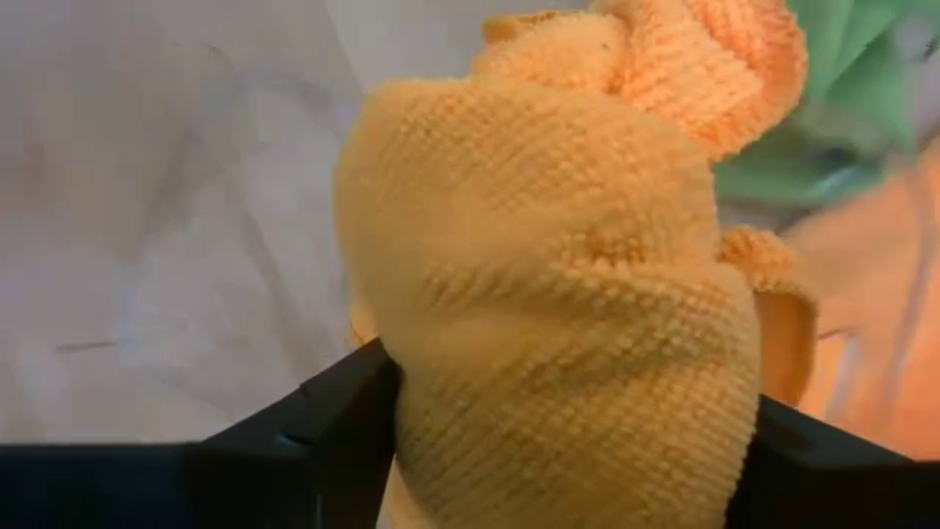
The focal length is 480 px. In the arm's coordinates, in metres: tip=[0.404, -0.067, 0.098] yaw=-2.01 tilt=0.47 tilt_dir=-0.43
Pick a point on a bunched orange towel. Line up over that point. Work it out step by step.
Bunched orange towel: pixel (566, 296)
Going straight down, the gripper lands at: (517, 347)
Error right in the picture ≈ 0.002 m
Error up in the picture ≈ 0.010 m
Picture right, in the arm's axes = (cos(yaw), sin(yaw)) = (cos(-2.01), sin(-2.01)) = (-0.425, -0.905)
Picture up, in the arm's axes = (-sin(yaw), cos(yaw)) = (0.905, -0.425)
Move = error right × picture right + error up × picture up = 0.002 × (-0.425, -0.905) + 0.010 × (0.905, -0.425) = (0.008, -0.006) m
Target = tip + move = (0.404, -0.067) + (0.008, -0.006) = (0.412, -0.073) m
Distance to move = √(0.008² + (-0.006)²) = 0.010 m
Already lined up (within 0.02 m)? 0.010 < 0.02, so yes
